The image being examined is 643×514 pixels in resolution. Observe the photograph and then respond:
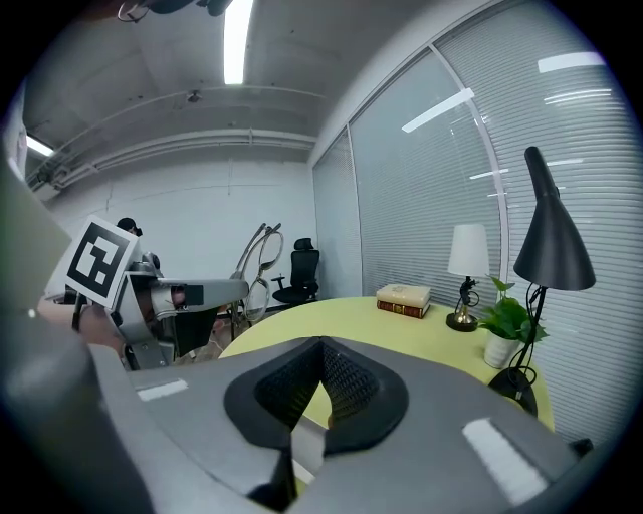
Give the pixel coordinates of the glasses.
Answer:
(267, 264)

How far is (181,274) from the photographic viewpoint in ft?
5.990

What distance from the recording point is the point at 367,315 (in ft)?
2.130

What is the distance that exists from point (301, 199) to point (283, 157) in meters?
0.849

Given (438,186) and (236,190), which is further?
(236,190)

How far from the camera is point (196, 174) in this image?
1.835 m

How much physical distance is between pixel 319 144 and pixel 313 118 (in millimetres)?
618

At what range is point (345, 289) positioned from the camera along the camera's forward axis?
1.752m

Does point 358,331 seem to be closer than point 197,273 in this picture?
Yes

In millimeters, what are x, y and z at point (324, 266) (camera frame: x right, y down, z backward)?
(27, 110, -2285)

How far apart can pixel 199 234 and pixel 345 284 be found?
223.7 cm

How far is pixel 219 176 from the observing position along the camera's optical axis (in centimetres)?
197.3

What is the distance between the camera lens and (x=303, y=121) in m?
2.162

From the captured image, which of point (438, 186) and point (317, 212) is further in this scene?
point (317, 212)

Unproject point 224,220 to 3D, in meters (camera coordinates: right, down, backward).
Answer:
(-1.484, -0.594, -2.043)

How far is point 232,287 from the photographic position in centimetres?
15.6

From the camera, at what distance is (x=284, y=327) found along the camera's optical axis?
58.3 centimetres

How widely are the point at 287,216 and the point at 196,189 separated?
1564 millimetres
